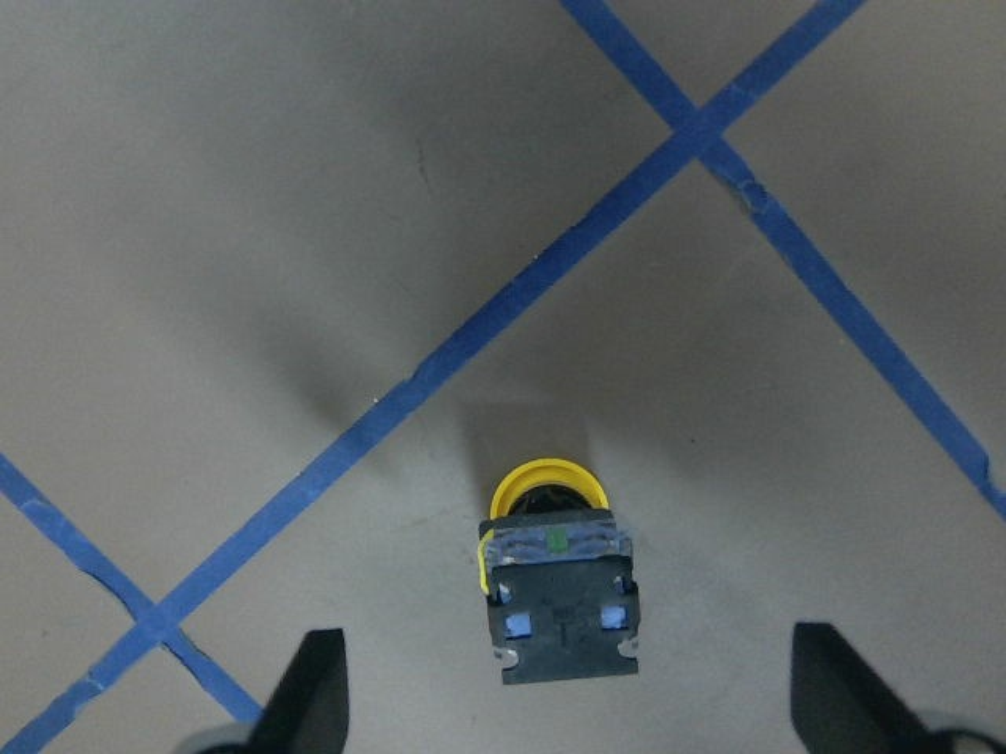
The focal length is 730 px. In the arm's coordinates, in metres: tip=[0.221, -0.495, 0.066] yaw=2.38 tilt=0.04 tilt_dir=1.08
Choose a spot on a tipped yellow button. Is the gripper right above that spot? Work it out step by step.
Tipped yellow button: pixel (554, 574)
Spot straight below the gripper: (559, 616)
Error right in the image: about 0.000 m
Error up in the image: about 0.011 m
Image right, in the arm's axes = (cos(yaw), sin(yaw)) = (cos(2.38), sin(2.38)) = (-0.724, 0.690)
Image up, in the arm's axes = (-sin(yaw), cos(yaw)) = (-0.690, -0.724)
Move = error right * image right + error up * image up = 0.000 * (-0.724, 0.690) + 0.011 * (-0.690, -0.724) = (-0.008, -0.008) m
New position = tip + move = (0.221, -0.495) + (-0.008, -0.008) = (0.213, -0.503) m
Distance to move = sqrt((-0.008)^2 + (-0.008)^2) = 0.011 m
Lined up (within 0.02 m)? 0.011 < 0.02, so yes
